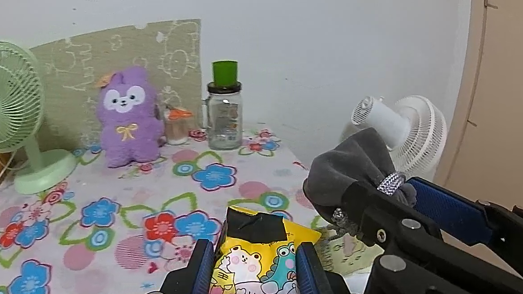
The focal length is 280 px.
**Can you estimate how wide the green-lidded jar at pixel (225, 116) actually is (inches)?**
around 2.9 in

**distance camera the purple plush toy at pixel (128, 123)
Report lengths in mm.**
around 517 mm

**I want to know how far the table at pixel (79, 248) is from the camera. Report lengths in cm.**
around 34.1 cm

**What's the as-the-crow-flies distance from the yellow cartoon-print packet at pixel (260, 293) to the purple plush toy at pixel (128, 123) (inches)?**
around 20.1 in

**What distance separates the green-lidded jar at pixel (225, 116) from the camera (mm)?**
around 561 mm

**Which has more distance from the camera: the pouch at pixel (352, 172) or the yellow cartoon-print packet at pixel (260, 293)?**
the pouch

